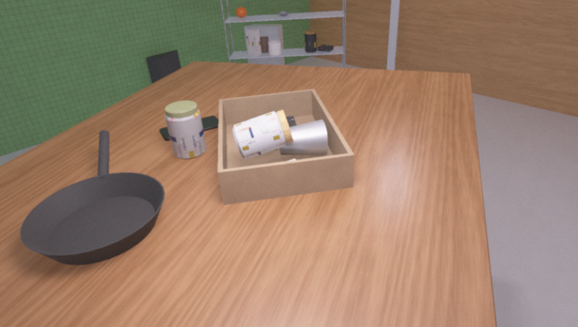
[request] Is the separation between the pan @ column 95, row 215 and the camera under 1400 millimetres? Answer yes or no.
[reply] Yes.
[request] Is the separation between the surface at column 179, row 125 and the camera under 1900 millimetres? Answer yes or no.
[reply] Yes.
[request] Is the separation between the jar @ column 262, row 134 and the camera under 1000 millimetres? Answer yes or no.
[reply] Yes.
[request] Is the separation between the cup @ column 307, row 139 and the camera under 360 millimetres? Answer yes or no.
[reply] No.
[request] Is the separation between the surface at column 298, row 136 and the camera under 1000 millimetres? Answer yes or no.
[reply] Yes.
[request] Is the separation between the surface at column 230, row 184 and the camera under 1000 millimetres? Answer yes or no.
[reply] Yes.
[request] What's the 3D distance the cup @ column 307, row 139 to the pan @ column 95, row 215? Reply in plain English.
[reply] Close to 451 millimetres.
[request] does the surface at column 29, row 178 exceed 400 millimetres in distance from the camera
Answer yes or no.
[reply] Yes.
